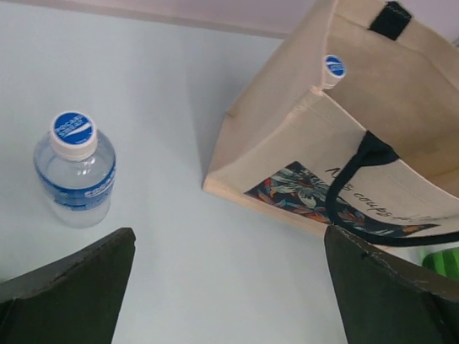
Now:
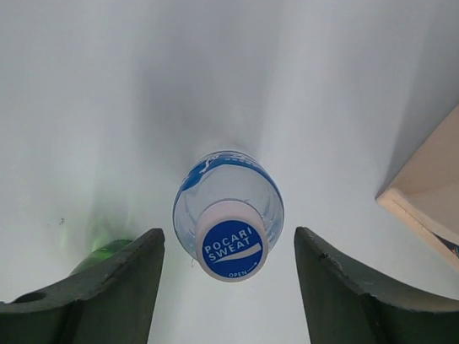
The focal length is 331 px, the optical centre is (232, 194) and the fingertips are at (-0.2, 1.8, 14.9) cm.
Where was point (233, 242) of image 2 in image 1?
[72, 124]
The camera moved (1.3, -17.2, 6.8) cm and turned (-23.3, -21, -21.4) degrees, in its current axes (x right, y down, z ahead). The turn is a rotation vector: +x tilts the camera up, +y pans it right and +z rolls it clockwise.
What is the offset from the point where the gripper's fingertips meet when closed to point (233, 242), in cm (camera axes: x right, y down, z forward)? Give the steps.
In image 1: (72, 124)
Lens distortion: small
With the camera's turn undone = (72, 124) rotated by (23.3, 21, 21.4) degrees = (251, -64)
Shift in y = -64 − 242 = -306 px
Pixels from centre = -64 − 194 = -258 px
Depth = (focal length × move down − pixels from centre × move ahead) ÷ shift = (331 × (-17.2) − (-258) × 6.8) ÷ (-306) = (-5693.2 − (-1754.4)) ÷ (-306) = -3938.8 ÷ (-306) = 12.9 cm
Right of the camera = (x − centre x) × depth ÷ focal length = (233 − 232) × 12.9 ÷ 331 = 0.0 cm
Down from the camera = (y − centre y) × depth ÷ focal length = (242 − 194) × 12.9 ÷ 331 = 1.9 cm
From the fingertips = (right, down, depth) − fingertips = (0.0, 1.9, 12.9) − (-0.2, 1.8, 14.9) = (0.2, 0.1, -2.0) cm
Between the fingers? maybe
